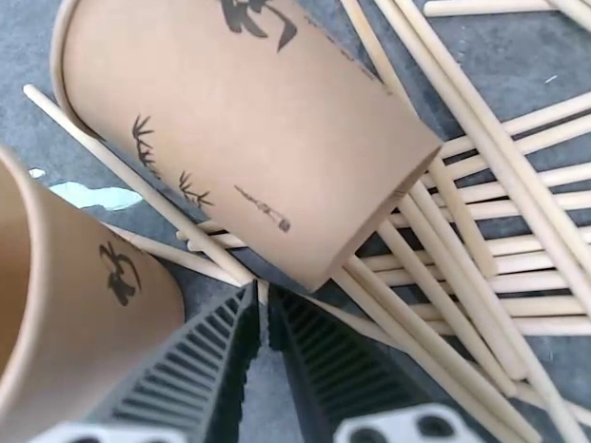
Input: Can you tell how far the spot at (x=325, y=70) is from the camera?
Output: Around 10.3 cm.
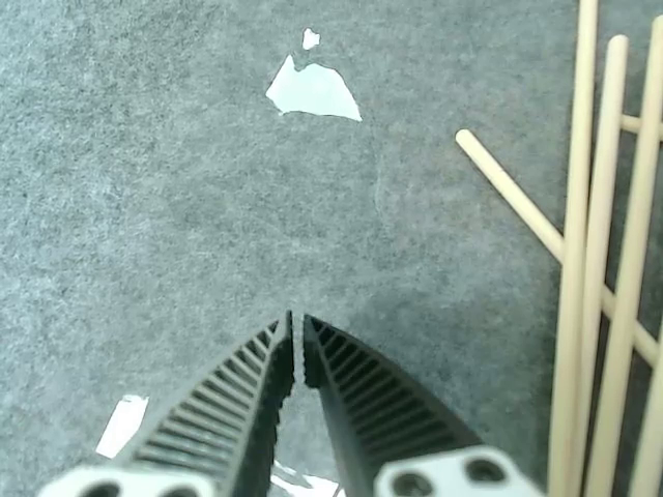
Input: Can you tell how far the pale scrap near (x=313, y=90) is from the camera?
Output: Around 18.4 cm.
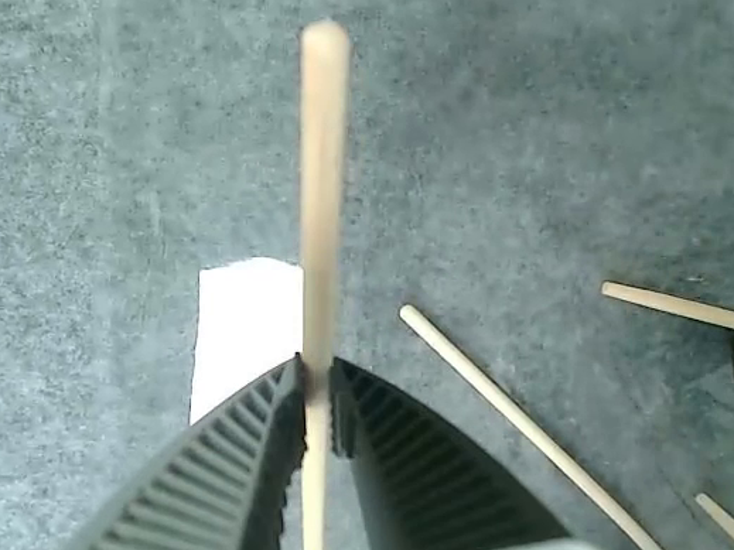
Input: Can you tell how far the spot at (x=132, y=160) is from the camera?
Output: Around 20.8 cm.
